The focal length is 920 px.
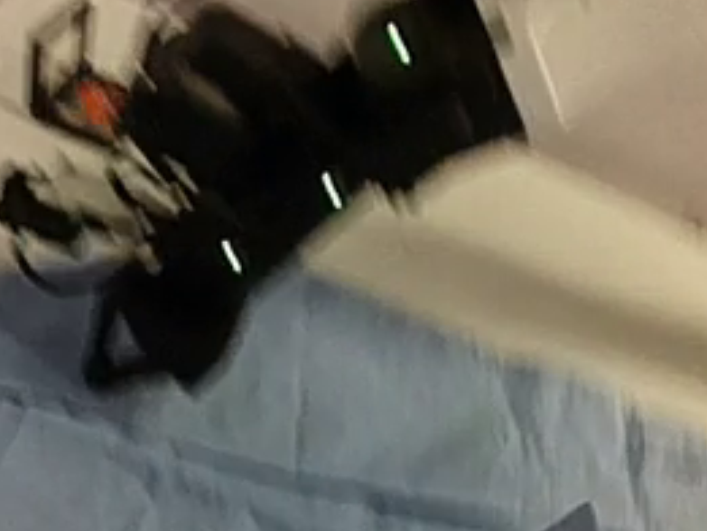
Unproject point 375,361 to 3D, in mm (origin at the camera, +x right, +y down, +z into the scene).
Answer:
(14, 60, 575)

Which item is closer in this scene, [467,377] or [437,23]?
[437,23]

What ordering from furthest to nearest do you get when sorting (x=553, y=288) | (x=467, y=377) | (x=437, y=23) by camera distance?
1. (x=553, y=288)
2. (x=467, y=377)
3. (x=437, y=23)

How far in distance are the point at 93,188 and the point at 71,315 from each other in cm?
13.3

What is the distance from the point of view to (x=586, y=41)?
35.9cm

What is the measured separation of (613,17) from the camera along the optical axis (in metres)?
0.354

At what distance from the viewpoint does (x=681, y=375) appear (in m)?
0.645

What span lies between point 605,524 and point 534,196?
0.957 feet

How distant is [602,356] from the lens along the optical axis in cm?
63.6

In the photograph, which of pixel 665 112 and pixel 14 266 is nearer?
pixel 14 266

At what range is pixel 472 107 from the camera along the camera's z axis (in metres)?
0.368

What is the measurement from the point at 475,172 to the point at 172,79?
1.327 feet

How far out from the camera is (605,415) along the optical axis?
23.45 inches

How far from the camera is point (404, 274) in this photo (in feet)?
2.090

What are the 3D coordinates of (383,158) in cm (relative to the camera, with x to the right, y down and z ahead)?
(1.2, -4.5, 38.3)

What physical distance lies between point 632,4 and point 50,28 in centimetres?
52.7

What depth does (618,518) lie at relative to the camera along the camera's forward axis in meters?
0.543

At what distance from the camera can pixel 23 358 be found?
50.7cm

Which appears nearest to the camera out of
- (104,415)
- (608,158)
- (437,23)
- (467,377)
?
(437,23)

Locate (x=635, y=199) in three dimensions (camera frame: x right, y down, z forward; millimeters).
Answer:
(251, -62, 799)

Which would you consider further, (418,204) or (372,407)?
(418,204)

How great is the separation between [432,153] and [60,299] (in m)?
0.273

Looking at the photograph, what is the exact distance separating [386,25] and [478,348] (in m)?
0.282
